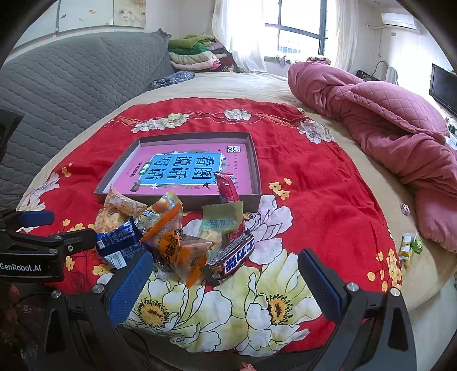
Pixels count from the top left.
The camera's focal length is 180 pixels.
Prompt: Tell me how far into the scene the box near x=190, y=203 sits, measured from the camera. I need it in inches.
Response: It's 10.4 inches away.

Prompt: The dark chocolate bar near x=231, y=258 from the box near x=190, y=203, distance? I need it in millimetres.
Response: Around 113 millimetres.

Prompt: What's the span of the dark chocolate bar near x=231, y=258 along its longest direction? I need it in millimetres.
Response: Probably 75 millimetres.

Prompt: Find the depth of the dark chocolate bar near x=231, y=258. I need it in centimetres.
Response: 18.9 centimetres.

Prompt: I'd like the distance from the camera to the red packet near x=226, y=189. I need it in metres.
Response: Roughly 0.228 metres from the viewpoint.

